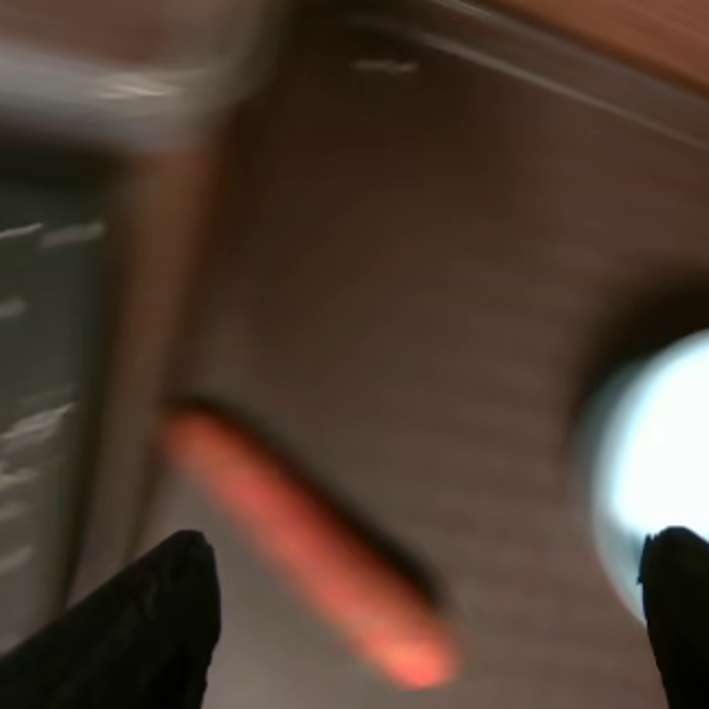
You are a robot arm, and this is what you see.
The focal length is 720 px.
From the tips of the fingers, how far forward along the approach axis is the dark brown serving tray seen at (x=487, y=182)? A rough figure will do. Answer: It's 21 cm.
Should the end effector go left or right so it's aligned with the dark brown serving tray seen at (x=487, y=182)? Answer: Right, judging by the image.
